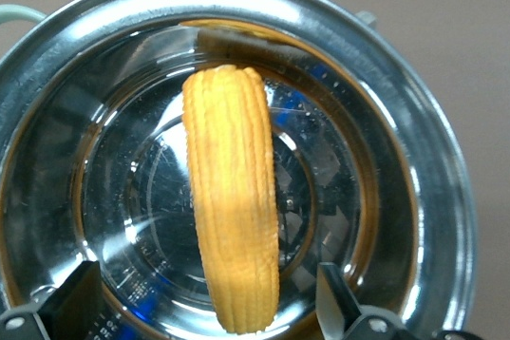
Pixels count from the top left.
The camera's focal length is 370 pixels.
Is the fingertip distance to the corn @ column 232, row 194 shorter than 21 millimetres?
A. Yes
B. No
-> B
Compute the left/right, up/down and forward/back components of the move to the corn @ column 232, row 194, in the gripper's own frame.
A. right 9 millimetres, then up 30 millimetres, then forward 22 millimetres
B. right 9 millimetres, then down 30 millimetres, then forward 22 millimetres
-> A
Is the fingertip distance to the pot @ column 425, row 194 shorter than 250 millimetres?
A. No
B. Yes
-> B
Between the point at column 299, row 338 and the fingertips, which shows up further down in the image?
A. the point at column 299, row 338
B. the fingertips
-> A
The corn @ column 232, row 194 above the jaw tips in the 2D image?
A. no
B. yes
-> B
